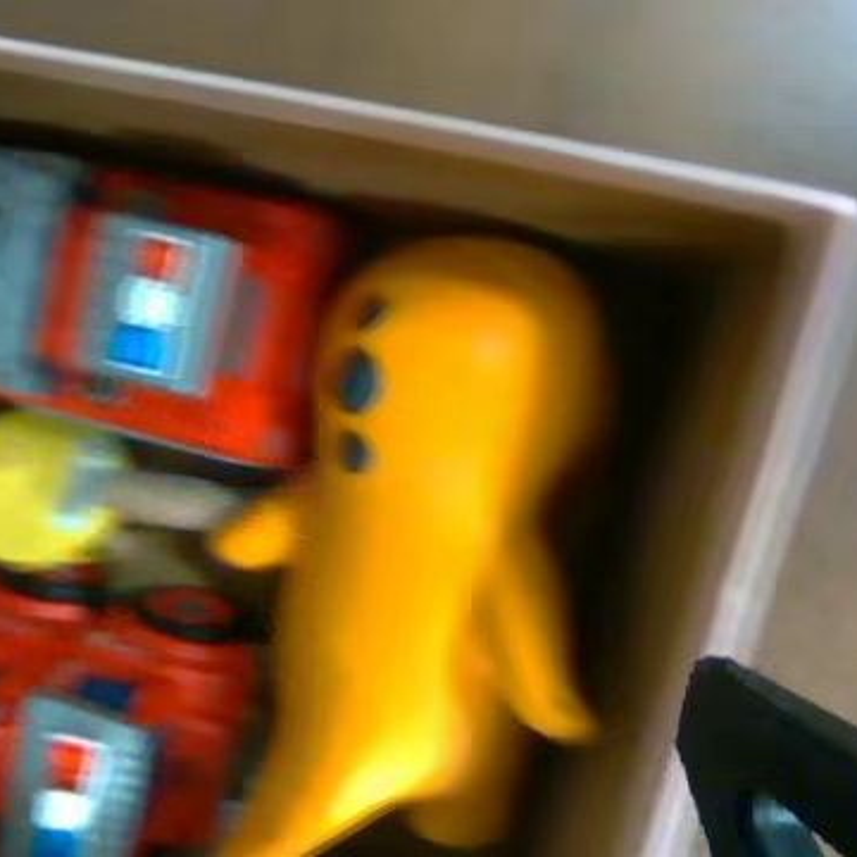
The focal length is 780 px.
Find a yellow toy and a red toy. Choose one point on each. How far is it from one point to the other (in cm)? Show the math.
Yellow toy: at (422, 627), depth ≈ 15.9 cm
Red toy: at (194, 263), depth ≈ 15.8 cm
Gap across the image ≈ 8.8 cm
Depth gap = 15.9 − 15.8 = 0.1 cm
Straight-line distance = √(gap across the image² + depth gap²) = √(8.8² + 0.1²) = 8.8 cm
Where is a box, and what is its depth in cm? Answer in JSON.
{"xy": [739, 358], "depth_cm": 13.7}
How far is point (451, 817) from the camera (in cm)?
17.6
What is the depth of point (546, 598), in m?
0.15
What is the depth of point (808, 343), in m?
0.11
